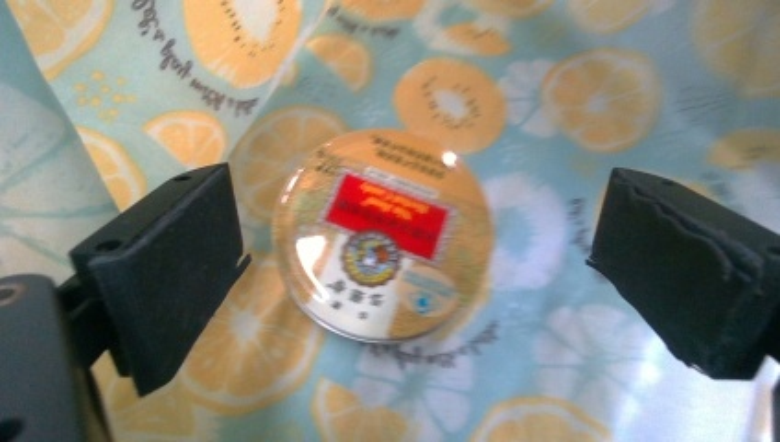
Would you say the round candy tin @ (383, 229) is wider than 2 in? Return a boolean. true
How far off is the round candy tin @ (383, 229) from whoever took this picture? 12.6 cm
